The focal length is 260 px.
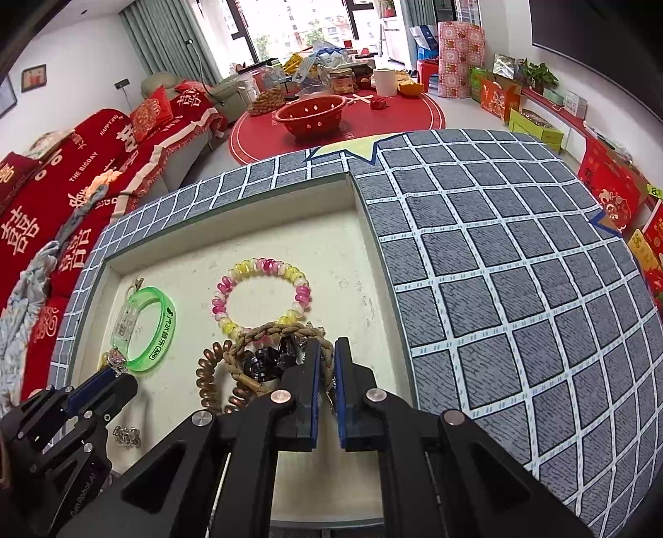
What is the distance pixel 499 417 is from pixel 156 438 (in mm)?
216

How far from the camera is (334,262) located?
0.571ft

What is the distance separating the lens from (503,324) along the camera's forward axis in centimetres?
12.3

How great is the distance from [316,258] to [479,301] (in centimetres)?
11.3

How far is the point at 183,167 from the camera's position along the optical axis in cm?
130.4

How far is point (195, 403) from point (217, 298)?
0.245ft

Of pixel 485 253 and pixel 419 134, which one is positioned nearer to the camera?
pixel 485 253

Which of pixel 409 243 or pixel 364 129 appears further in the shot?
pixel 364 129

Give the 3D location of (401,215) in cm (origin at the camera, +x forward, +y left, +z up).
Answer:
(18.7, -6.0, 5.2)

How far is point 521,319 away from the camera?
0.398ft

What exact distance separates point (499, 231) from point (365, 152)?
0.541ft

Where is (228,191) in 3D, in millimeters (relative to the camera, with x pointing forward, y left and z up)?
(272, 112, 108)

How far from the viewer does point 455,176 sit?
0.20 meters

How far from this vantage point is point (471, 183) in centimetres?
19.2

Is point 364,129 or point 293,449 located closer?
point 293,449

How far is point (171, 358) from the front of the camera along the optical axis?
158 mm

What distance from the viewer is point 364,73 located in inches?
28.84
